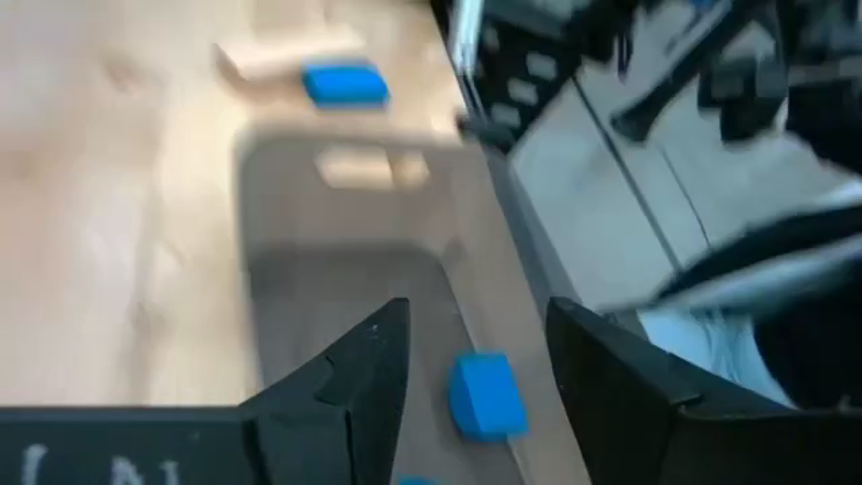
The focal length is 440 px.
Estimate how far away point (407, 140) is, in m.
0.339
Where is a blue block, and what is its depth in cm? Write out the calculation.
Location: (486, 406)
Edge pixels: (469, 354), (497, 440)
Apparent size = √((497 - 469)² + (440 - 354)²) = 90 px
True size ≈ 4.2 cm
Distance from the camera = focal length × true size / apparent size = 440 × 4.2 / 90 = 20.5 cm
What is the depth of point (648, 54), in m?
3.594
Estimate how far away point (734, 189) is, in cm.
284.5
